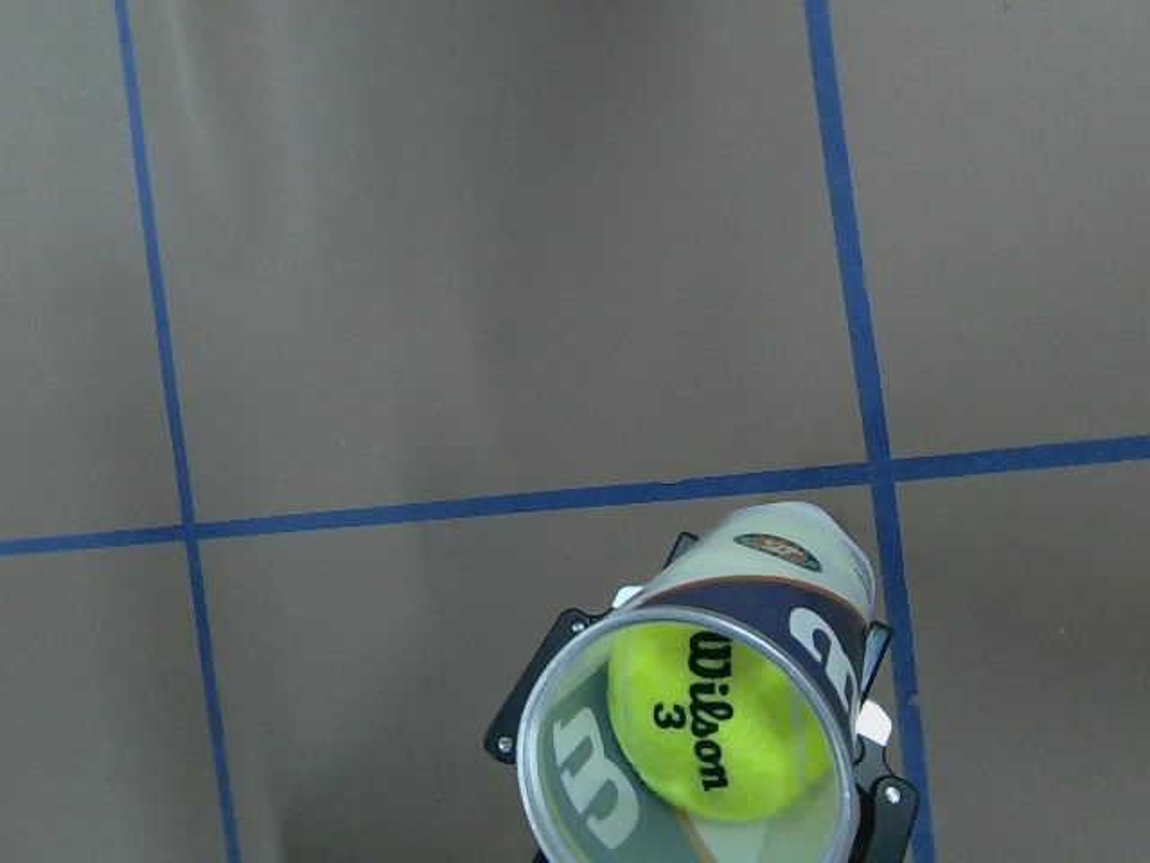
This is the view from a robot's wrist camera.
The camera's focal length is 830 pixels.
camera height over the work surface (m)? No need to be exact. 0.39 metres
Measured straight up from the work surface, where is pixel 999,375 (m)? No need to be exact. 0.00 metres
